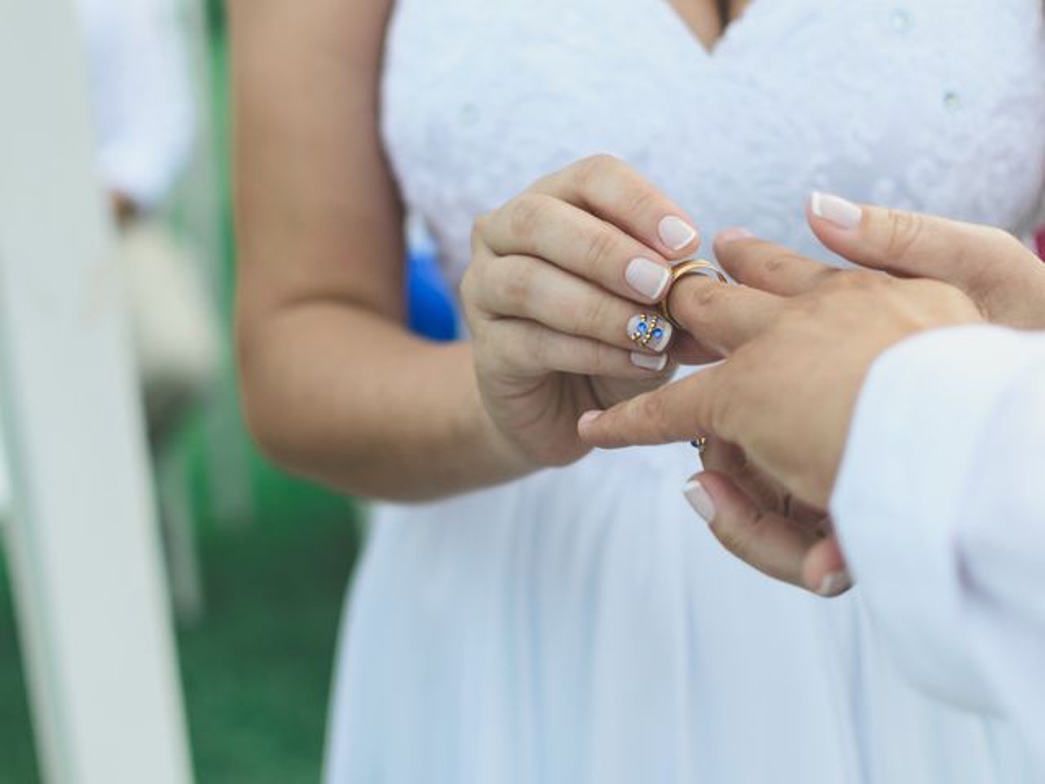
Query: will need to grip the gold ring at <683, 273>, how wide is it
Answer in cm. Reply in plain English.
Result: Around 2.1 centimetres, I'd say.
